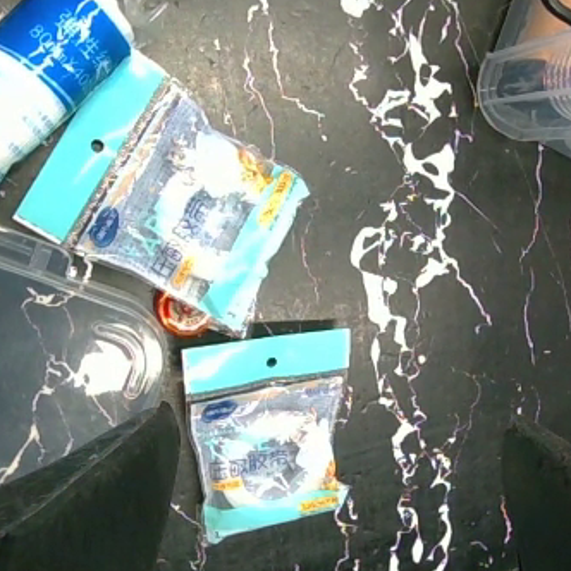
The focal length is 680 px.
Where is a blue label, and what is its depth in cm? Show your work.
Position in the image: (59, 33)
Edge pixels: (33, 71), (97, 3)
Apparent size = sqrt((97 - 33)^2 + (71 - 3)^2) = 93 px
Real size ≈ 3.2 cm
Depth = focal length * real size / apparent size = 680 * 3.2 / 93 = 23.4 cm
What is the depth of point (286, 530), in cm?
34.0
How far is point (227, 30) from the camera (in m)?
0.275
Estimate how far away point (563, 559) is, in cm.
10.6
